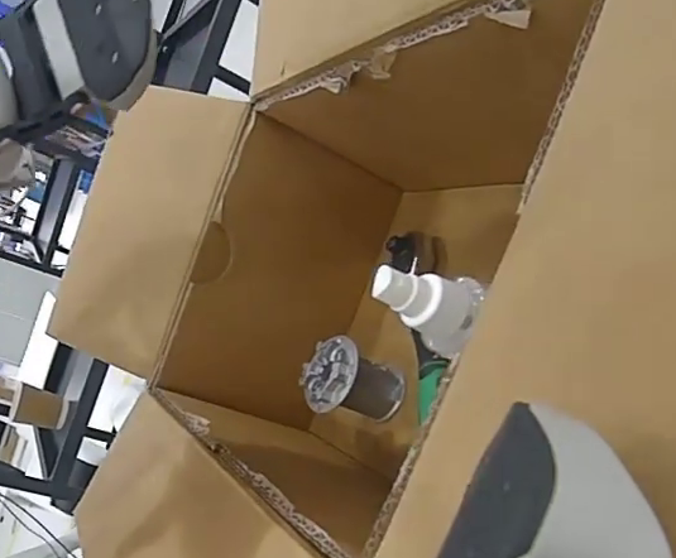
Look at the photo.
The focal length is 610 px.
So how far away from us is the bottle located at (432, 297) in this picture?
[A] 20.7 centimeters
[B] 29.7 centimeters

B

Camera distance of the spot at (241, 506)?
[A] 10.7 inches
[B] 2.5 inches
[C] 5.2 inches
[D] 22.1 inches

A

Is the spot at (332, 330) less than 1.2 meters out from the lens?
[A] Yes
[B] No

A

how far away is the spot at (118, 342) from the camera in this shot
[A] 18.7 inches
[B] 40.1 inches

A

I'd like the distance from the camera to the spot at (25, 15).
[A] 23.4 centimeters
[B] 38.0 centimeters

A

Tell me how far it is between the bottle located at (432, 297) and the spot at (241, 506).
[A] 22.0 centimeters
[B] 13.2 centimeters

B

